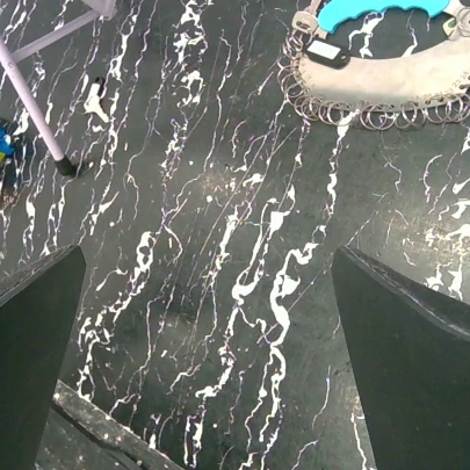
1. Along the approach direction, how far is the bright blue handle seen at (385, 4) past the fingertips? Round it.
About 13 in along the axis.
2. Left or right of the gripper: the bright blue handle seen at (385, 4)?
Pretty sure it's right.
